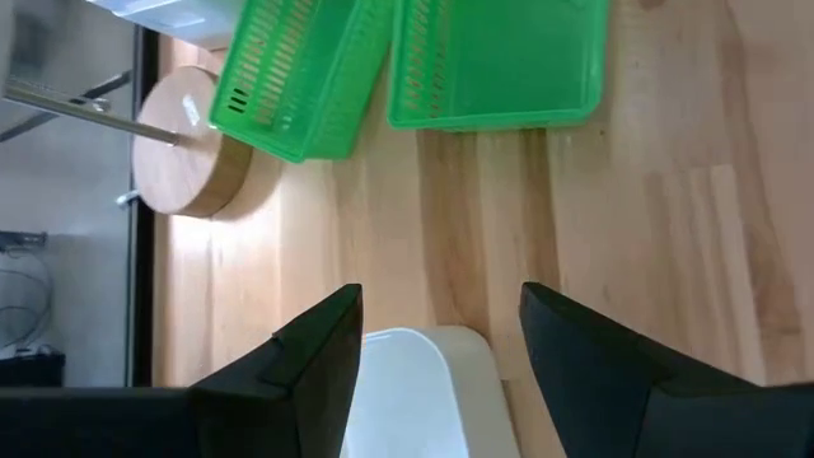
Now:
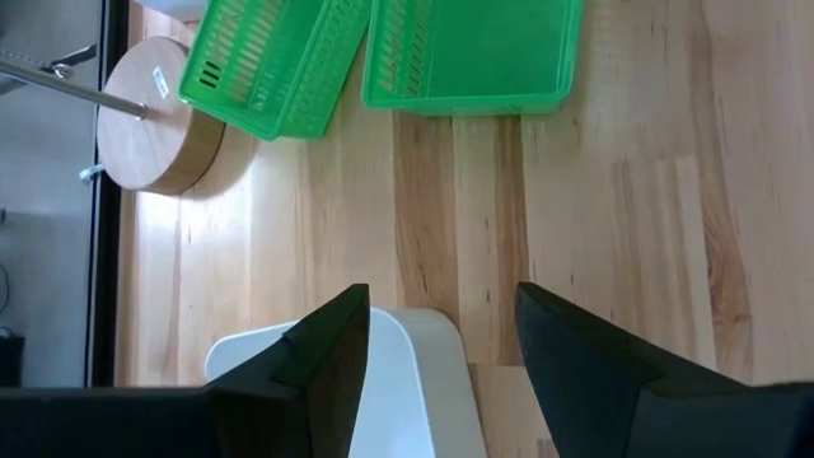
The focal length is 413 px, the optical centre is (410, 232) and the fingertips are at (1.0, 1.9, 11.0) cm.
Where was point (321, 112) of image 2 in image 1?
[346, 133]
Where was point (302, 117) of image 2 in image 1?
[327, 139]
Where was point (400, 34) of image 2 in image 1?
[422, 54]
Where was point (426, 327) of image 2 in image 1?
[458, 344]
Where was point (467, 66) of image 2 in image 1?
[490, 82]
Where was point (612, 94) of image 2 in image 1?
[640, 105]
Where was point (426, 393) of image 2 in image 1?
[462, 410]
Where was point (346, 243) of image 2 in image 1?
[374, 262]
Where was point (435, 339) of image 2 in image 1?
[468, 355]
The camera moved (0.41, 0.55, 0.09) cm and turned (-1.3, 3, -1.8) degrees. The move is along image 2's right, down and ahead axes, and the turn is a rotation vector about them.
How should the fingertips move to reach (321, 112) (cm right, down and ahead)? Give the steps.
In image 1: (346, 133)
Lens distortion: small
With the camera's turn undone = (346, 133) rotated by (1.3, -3, 1.8) degrees = (327, 120)
Shift in y = 120 - 112 = 8 px, too small to triangulate
Depth ≈ 30.2 cm
Right of the camera = (x - centre x) × depth / focal length = (321 - 410) × 30.2 / 413 = -6.5 cm
Down from the camera = (y - centre y) × depth / focal length = (112 - 232) × 30.2 / 413 = -8.8 cm
From the fingertips = (right, down, depth) - fingertips = (-6.5, -8.8, 30.2) - (1.0, 1.9, 11.0) = (-7.5, -10.7, 19.2) cm
Between the fingers? no
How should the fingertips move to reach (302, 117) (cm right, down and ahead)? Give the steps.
In image 1: (327, 139)
Lens distortion: small
With the camera's turn undone = (327, 139) rotated by (1.3, -3, 1.8) degrees = (307, 125)
Shift in y = 125 - 117 = 8 px, too small to triangulate
Depth ≈ 28.5 cm
Right of the camera = (x - centre x) × depth / focal length = (302 - 410) × 28.5 / 413 = -7.5 cm
Down from the camera = (y - centre y) × depth / focal length = (117 - 232) × 28.5 / 413 = -7.9 cm
From the fingertips = (right, down, depth) - fingertips = (-7.5, -7.9, 28.5) - (1.0, 1.9, 11.0) = (-8.5, -9.8, 17.5) cm
Between the fingers? no
